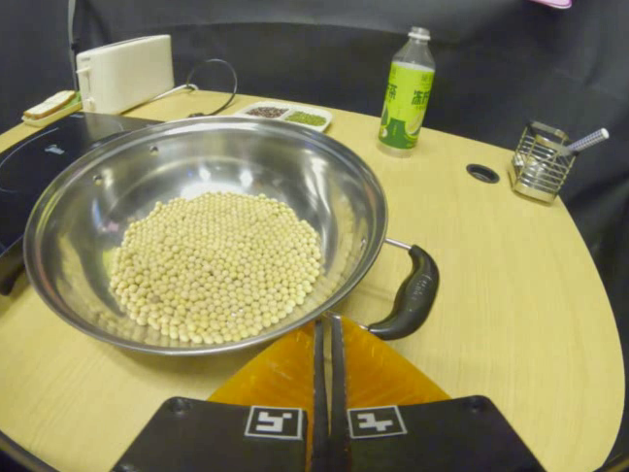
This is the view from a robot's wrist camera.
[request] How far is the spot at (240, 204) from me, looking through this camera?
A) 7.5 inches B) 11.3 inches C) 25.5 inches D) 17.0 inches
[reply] B)
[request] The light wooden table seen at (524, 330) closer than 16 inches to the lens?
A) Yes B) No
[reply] A)
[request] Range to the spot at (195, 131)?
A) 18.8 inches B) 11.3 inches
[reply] B)
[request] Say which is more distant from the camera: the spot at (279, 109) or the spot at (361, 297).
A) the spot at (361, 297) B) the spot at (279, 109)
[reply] B)
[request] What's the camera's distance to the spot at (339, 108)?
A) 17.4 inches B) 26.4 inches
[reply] B)
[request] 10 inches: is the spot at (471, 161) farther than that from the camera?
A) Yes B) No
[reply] A)
